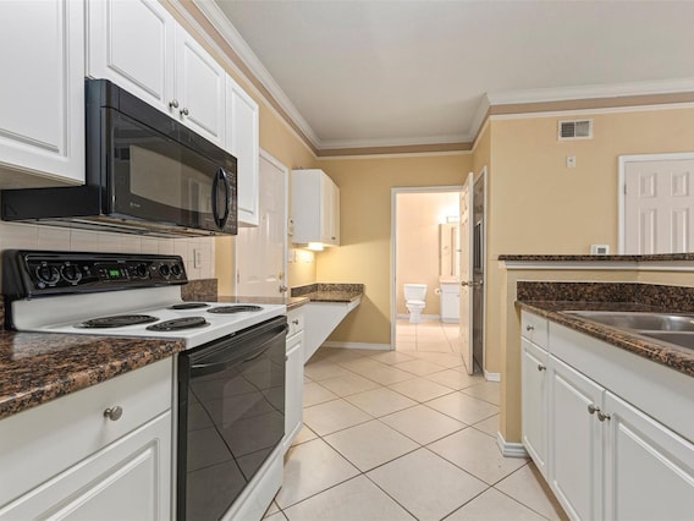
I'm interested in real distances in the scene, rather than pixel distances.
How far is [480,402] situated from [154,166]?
8.86ft

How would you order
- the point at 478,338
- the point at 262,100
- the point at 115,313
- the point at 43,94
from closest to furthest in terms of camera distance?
the point at 43,94
the point at 115,313
the point at 262,100
the point at 478,338

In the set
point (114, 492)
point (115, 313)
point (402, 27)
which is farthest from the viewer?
point (402, 27)

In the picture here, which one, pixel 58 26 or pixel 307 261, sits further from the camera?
pixel 307 261

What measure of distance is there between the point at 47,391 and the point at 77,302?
2.50 ft

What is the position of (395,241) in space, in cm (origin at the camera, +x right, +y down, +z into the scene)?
(61, -24, 424)

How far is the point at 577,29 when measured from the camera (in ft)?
7.32

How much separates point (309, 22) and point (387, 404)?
9.05 ft

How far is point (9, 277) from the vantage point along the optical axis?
1.06 metres

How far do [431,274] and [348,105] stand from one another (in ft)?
13.1

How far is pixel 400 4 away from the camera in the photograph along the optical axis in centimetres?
204

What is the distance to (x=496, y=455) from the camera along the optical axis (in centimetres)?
193

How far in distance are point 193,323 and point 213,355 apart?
0.15 metres

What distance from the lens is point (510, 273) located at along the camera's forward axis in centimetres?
191

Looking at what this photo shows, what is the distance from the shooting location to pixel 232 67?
2.39 meters

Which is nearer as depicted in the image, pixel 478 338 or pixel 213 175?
pixel 213 175

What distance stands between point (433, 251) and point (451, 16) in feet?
15.5

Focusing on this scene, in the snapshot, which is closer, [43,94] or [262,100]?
[43,94]

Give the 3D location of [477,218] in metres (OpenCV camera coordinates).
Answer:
(1.43, -0.46, 3.67)

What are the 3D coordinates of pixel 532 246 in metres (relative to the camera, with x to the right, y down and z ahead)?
(1.72, -0.13, 3.08)

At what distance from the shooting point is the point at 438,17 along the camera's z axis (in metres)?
2.15

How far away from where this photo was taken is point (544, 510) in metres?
1.49

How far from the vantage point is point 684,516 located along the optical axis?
0.73m
